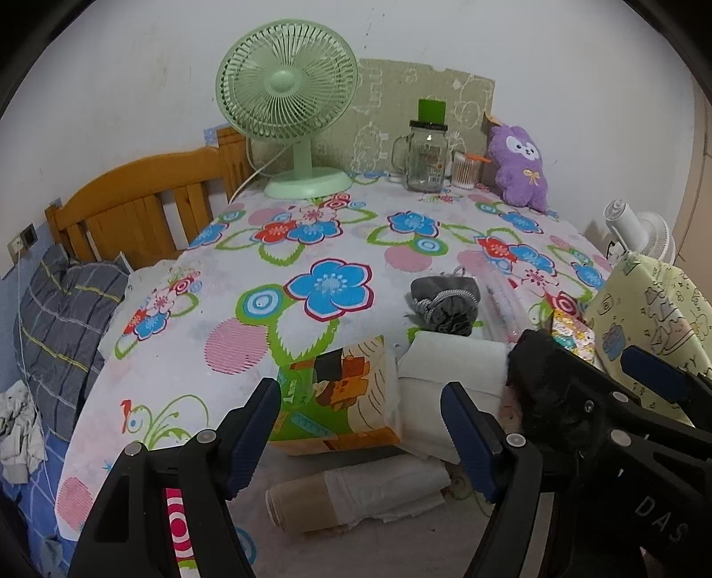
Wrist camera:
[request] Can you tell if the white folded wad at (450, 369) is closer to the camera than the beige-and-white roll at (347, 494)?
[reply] no
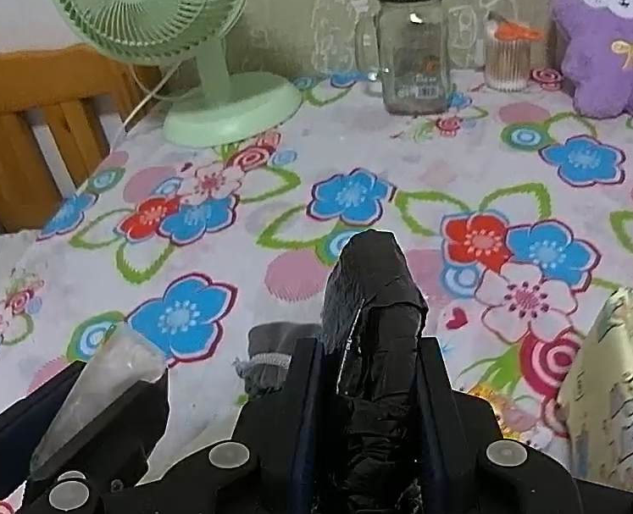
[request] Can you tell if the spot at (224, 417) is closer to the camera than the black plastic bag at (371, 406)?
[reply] no
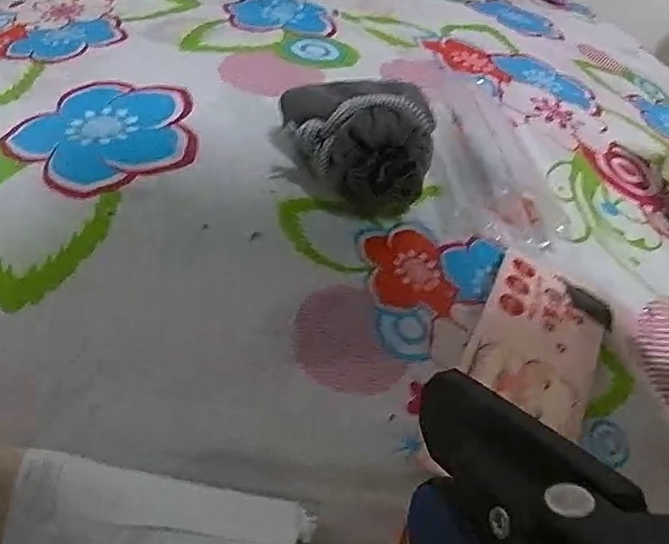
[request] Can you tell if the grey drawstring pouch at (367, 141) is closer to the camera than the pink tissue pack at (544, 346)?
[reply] no
